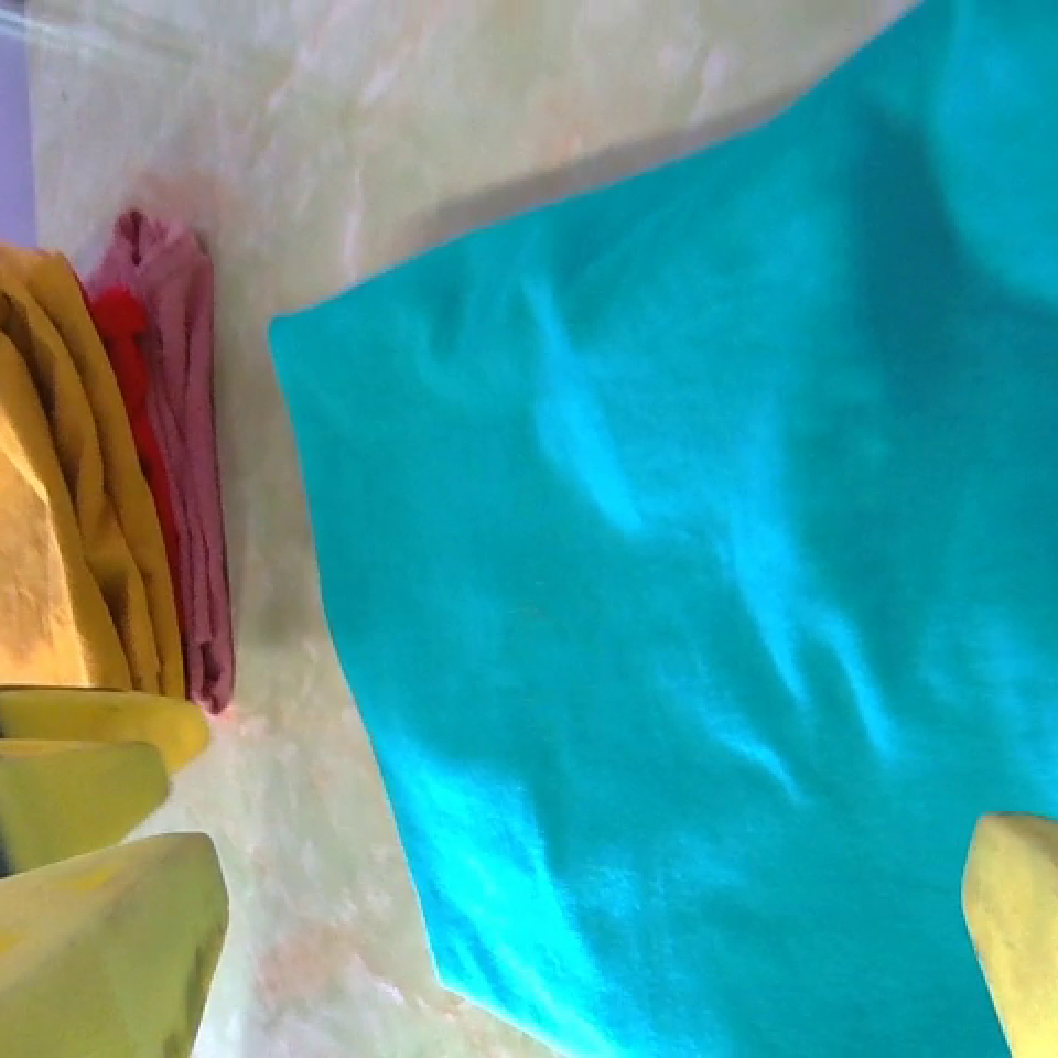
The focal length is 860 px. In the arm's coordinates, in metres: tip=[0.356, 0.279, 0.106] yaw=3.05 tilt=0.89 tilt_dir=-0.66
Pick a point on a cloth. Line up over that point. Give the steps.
Cloth: at (794, 497)
Going straight down, the gripper lands at: (887, 749)
Gap right in the image ≈ -0.013 m
Gap up in the image ≈ 0.041 m
Image right, in the arm's axes = (cos(yaw), sin(yaw)) = (cos(3.05), sin(3.05)) = (-0.996, 0.091)
Image up, in the arm's axes = (-sin(yaw), cos(yaw)) = (-0.091, -0.996)
Move = gap right × image right + gap up × image up = -0.013 × (-0.996, 0.091) + 0.041 × (-0.091, -0.996) = (0.009, -0.042) m
Target = tip + move = (0.356, 0.279) + (0.009, -0.042) = (0.365, 0.237) m
Length of the move = √(0.009² + (-0.042)²) = 0.043 m
Lined up before the move (within 0.02 m)? 0.043 ≥ 0.02, so no
